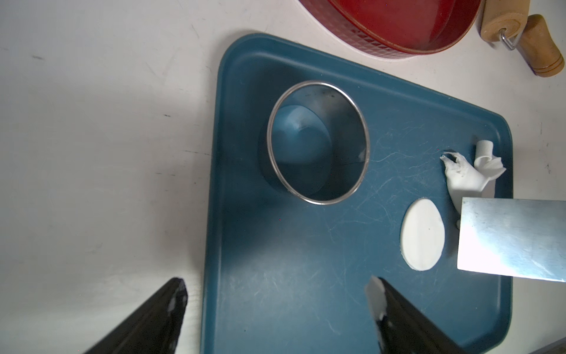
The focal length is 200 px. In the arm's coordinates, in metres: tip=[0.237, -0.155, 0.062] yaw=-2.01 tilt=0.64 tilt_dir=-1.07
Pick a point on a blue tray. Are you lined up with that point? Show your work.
Blue tray: at (293, 255)
Going straight down, the gripper lands at: (252, 251)
Error right in the picture ≈ 0.032 m
Error up in the picture ≈ -0.006 m
Picture right, in the arm's axes = (cos(yaw), sin(yaw)) = (cos(-2.01), sin(-2.01)) = (-0.425, -0.905)
Picture up, in the arm's axes = (-sin(yaw), cos(yaw)) = (0.905, -0.425)
Move = error right × picture right + error up × picture up = 0.032 × (-0.425, -0.905) + (-0.006) × (0.905, -0.425) = (-0.019, -0.026) m
New position = tip + move = (0.237, -0.155) + (-0.019, -0.026) = (0.218, -0.181) m
Distance to move = √((-0.019)² + (-0.026)²) = 0.032 m
Lined up (within 0.02 m)? 0.032 ≥ 0.02, so no
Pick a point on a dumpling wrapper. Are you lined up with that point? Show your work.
Dumpling wrapper: at (423, 225)
Going straight down, the gripper lands at: (252, 251)
Error right in the picture ≈ 0.178 m
Error up in the picture ≈ 0.003 m
Picture right, in the arm's axes = (cos(yaw), sin(yaw)) = (cos(-2.01), sin(-2.01)) = (-0.425, -0.905)
Picture up, in the arm's axes = (-sin(yaw), cos(yaw)) = (0.905, -0.425)
Move = error right × picture right + error up × picture up = 0.178 × (-0.425, -0.905) + 0.003 × (0.905, -0.425) = (-0.073, -0.162) m
New position = tip + move = (0.237, -0.155) + (-0.073, -0.162) = (0.164, -0.317) m
Distance to move = √((-0.073)² + (-0.162)²) = 0.178 m
Lined up (within 0.02 m)? 0.178 ≥ 0.02, so no
